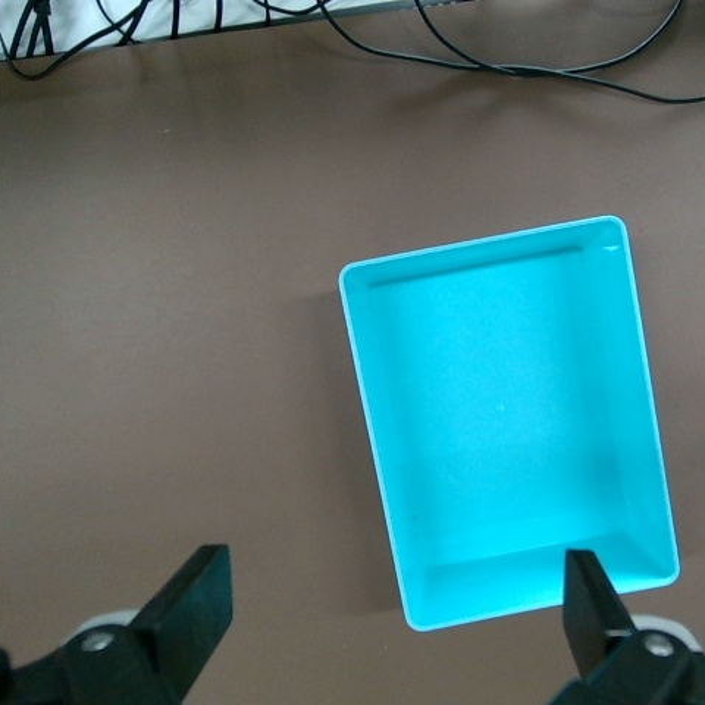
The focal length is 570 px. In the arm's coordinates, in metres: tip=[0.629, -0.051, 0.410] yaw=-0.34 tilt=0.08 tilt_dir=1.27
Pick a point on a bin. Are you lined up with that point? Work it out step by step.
Bin: pixel (481, 248)
Spot straight below the gripper: (426, 399)
Gap right in the picture: about 0.049 m
Gap up in the picture: about 0.139 m
Picture right, in the arm's axes = (cos(yaw), sin(yaw)) = (cos(-0.34), sin(-0.34)) = (0.943, -0.333)
Picture up, in the arm's axes = (-sin(yaw), cos(yaw)) = (0.333, 0.943)
Move = gap right * picture right + gap up * picture up = 0.049 * (0.943, -0.333) + 0.139 * (0.333, 0.943) = (0.092, 0.115) m
New position = tip + move = (0.629, -0.051) + (0.092, 0.115) = (0.721, 0.064) m
Length of the move = sqrt(0.092^2 + 0.115^2) = 0.147 m
Lined up (within 0.02 m)? 0.147 >= 0.02, so no
